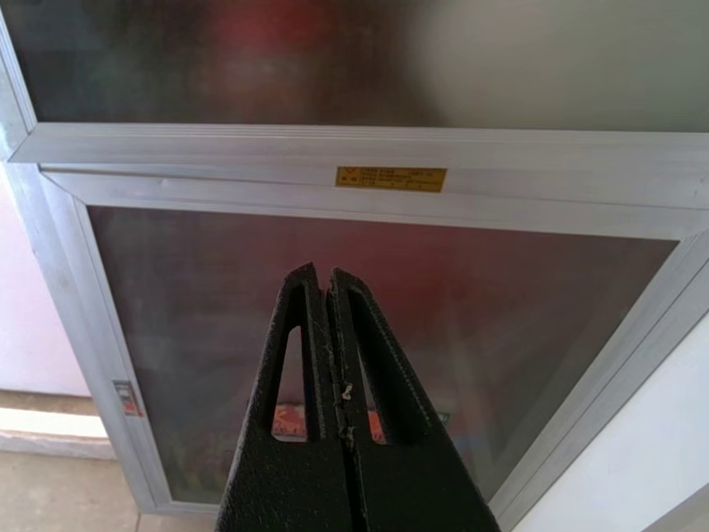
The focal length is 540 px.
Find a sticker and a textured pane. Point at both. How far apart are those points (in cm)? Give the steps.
Sticker: pixel (387, 178), depth ~ 44.3 cm
Textured pane: pixel (504, 302), depth ~ 54.3 cm
Gap across the image ~ 17.5 cm
Depth gap = 54.3 - 44.3 = 10.0 cm
Distance = sqrt(gap across the image**2 + depth gap**2) = sqrt(17.5**2 + 10.0**2) = 20.2 cm
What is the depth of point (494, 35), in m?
0.37
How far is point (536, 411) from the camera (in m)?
0.68
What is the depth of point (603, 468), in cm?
69.0
